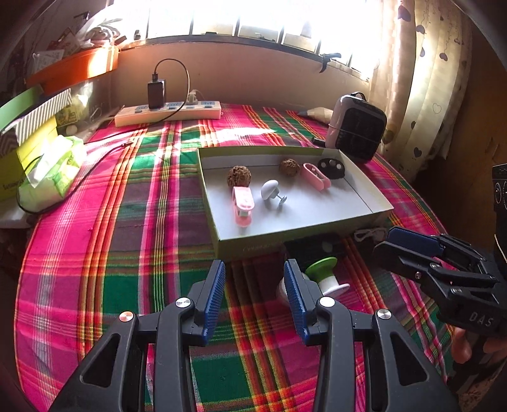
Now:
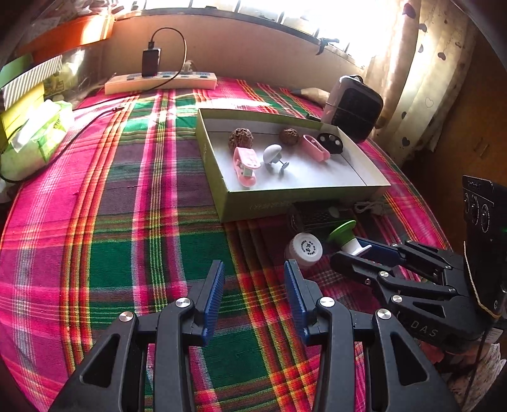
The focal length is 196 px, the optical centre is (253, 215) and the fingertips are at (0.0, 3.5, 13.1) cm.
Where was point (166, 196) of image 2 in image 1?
[169, 235]
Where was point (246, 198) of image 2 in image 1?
[237, 243]
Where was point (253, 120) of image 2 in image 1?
[253, 154]
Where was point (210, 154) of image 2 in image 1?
[206, 199]
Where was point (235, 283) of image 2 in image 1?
[227, 315]
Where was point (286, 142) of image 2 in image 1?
[286, 174]
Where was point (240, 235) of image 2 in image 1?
[234, 273]
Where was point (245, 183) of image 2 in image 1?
[241, 223]
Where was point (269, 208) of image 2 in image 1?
[262, 249]
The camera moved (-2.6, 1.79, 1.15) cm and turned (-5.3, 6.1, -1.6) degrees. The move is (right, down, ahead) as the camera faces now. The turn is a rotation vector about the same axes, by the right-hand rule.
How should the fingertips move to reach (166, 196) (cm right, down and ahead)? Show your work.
Same point in image 1: (169, 235)
Lens distortion: small
Without the rotation = (169, 235) rotated by (5.3, -6.1, 1.6) degrees = (143, 215)
Shift in x = 143 - 166 = -23 px
Pixels from centre = 143 - 253 = -110 px
Depth = (focal length * move right - pixels from centre * move ahead) / shift = (196 * (-2.6) - (-110) * 1.15) / (-23) = (-509.6 - (-126.5)) / (-23) = -383.1 / (-23) = 16.7 cm
Right of the camera ~ -8.0 cm
Down from the camera ~ -1.7 cm
From the fingertips = (right, down, depth) - fingertips = (-8.0, -1.7, 16.7) - (0.0, 3.5, 13.1) = (-8.0, -5.2, 3.6) cm
Is that point where the fingertips would close? no
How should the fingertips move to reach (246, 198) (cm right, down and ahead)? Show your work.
Same point in image 1: (237, 243)
Lens distortion: small
Without the rotation = (237, 243) rotated by (5.3, -6.1, 1.6) degrees = (215, 224)
Shift in x = 215 - 246 = -31 px
Pixels from centre = 215 - 253 = -38 px
Depth = (focal length * move right - pixels from centre * move ahead) / shift = (196 * (-2.6) - (-38) * 1.15) / (-31) = (-509.6 - (-43.7)) / (-31) = -465.9 / (-31) = 15.0 cm
Right of the camera = (x - centre x) * depth / focal length = (246 - 253) * 15.0 / 196 = -0.5 cm
Down from the camera = (y - centre y) * depth / focal length = (198 - 215) * 15.0 / 196 = -1.3 cm
From the fingertips = (right, down, depth) - fingertips = (-0.5, -1.3, 15.0) - (0.0, 3.5, 13.1) = (-0.5, -4.8, 1.9) cm
Is that point where the fingertips would close? no
